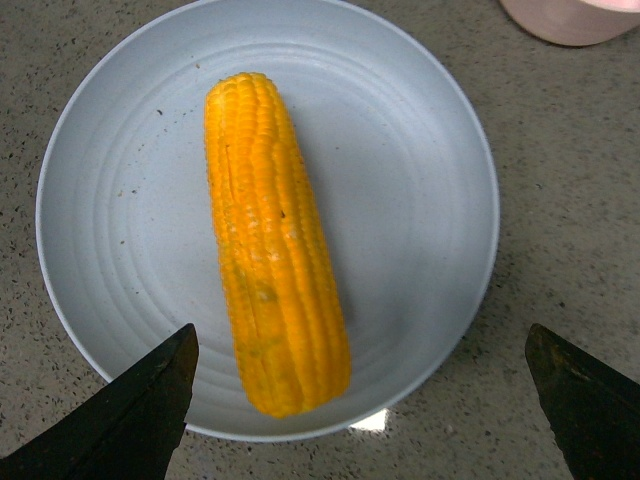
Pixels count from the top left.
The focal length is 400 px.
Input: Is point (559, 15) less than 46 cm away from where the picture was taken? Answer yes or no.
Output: Yes.
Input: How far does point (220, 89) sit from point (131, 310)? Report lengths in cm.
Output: Approx. 11.6 cm.
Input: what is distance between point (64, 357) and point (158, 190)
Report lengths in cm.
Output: Approx. 9.9 cm.
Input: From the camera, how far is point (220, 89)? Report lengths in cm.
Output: Approx. 17.9 cm.
